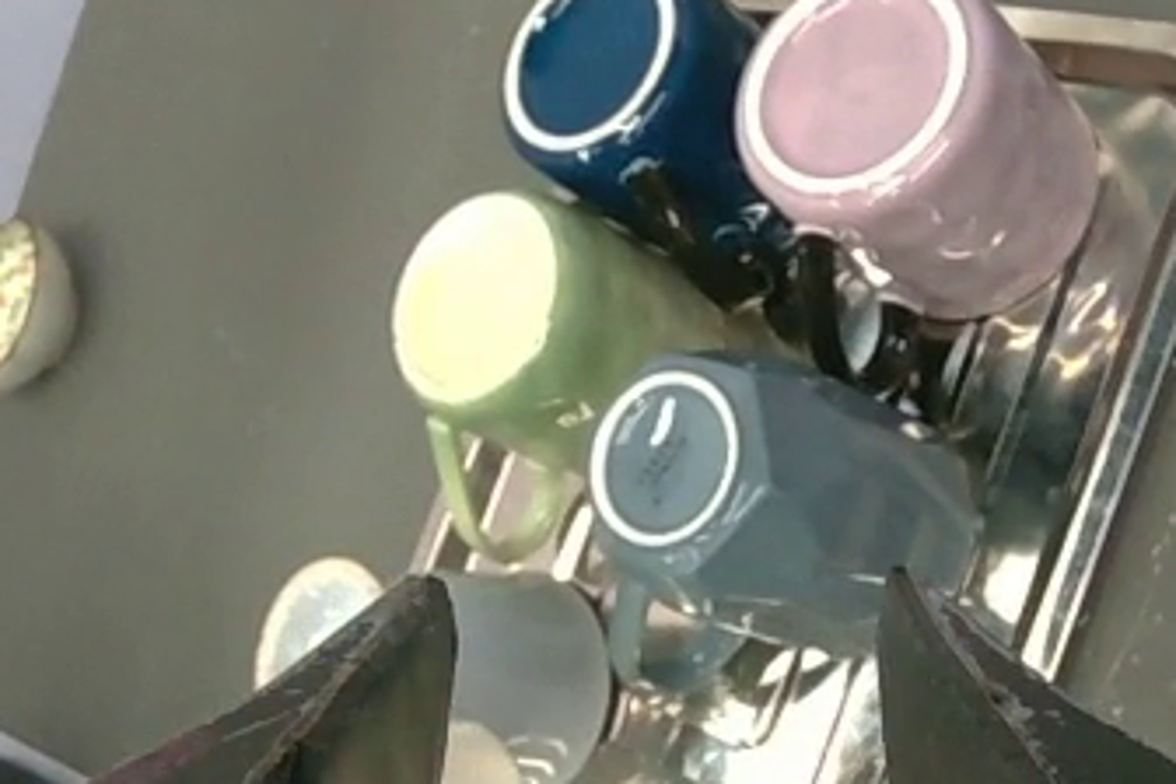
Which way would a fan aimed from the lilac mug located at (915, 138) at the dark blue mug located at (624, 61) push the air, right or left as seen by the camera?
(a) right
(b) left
b
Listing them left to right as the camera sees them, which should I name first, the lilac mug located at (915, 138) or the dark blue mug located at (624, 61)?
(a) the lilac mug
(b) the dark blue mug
b
